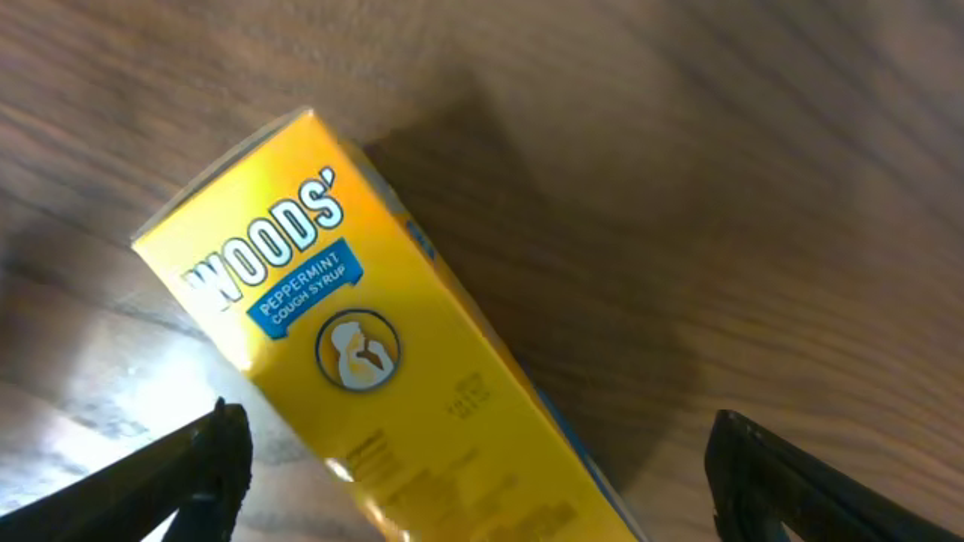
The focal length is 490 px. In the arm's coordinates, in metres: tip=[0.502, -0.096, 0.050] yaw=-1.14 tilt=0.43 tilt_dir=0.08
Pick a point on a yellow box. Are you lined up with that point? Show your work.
Yellow box: at (377, 362)
Going straight down, the gripper lands at: (476, 447)
Error right in the picture ≈ -0.019 m
Error up in the picture ≈ 0.018 m
Picture right, in the arm's axes = (cos(yaw), sin(yaw)) = (cos(-1.14), sin(-1.14)) = (0.418, -0.909)
Picture up, in the arm's axes = (-sin(yaw), cos(yaw)) = (0.909, 0.418)
Move = error right × picture right + error up × picture up = -0.019 × (0.418, -0.909) + 0.018 × (0.909, 0.418) = (0.008, 0.025) m
Goal = tip + move = (0.502, -0.096) + (0.008, 0.025) = (0.510, -0.071) m
Length of the move = √(0.008² + 0.025²) = 0.026 m
Lined up (within 0.02 m)? 0.026 ≥ 0.02, so no
